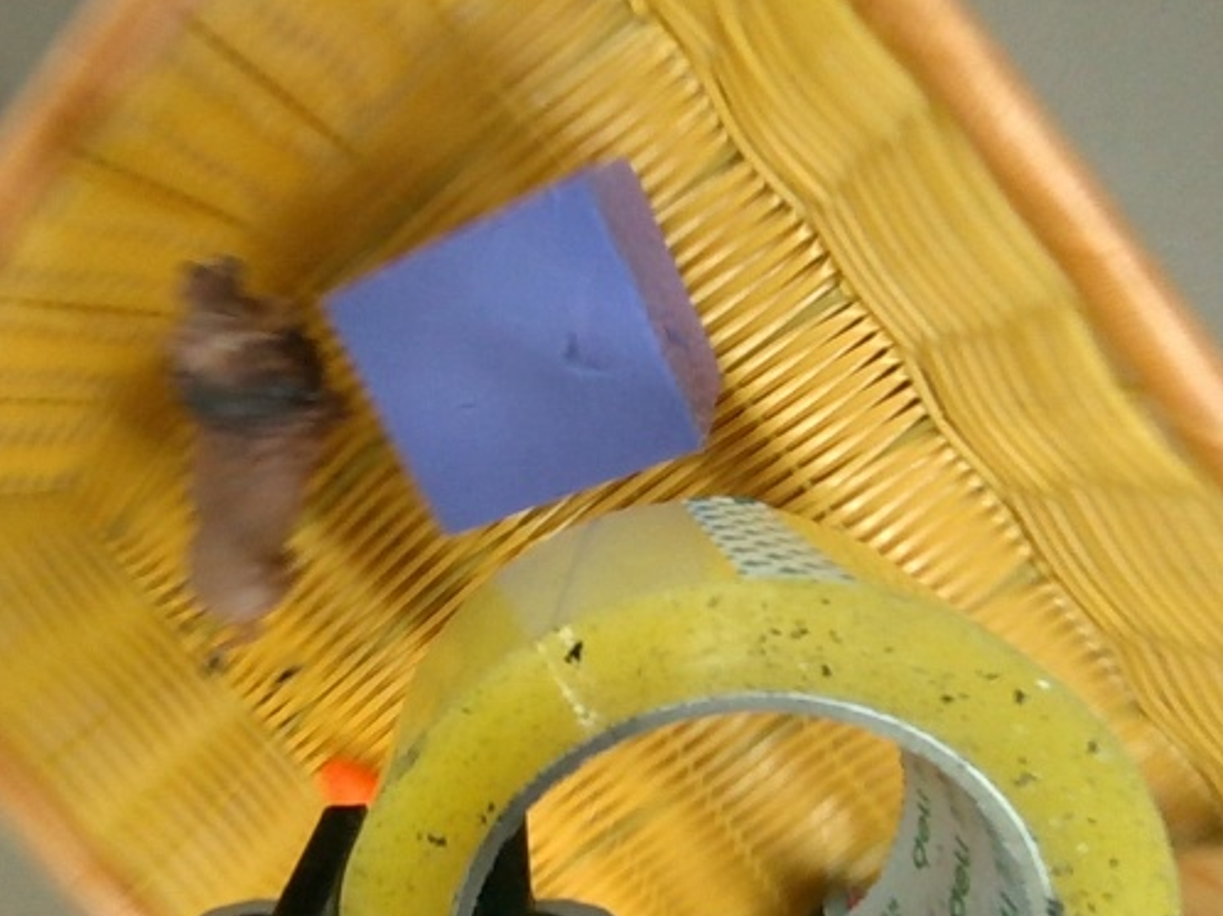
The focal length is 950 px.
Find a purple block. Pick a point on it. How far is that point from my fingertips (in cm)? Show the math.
Where the fingertips would meet: pixel (422, 855), depth ≈ 16.4 cm
Purple block: pixel (531, 352), depth ≈ 19.0 cm
Ahead = object depth - fingertip depth = 19.0 - 16.4 = 2.6 cm
Right of the fingertips ≈ 2.0 cm
Down from the fingertips ≈ -9.1 cm
Straight-line distance = sqrt(ahead^2 + right^2 + down^2) = sqrt(2.6^2 + 2.0^2 + (-9.1)^2) = 9.7 cm
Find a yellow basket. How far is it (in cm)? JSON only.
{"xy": [973, 384], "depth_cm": 21.1}
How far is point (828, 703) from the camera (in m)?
0.115
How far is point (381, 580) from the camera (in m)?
0.280
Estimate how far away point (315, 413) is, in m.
0.222
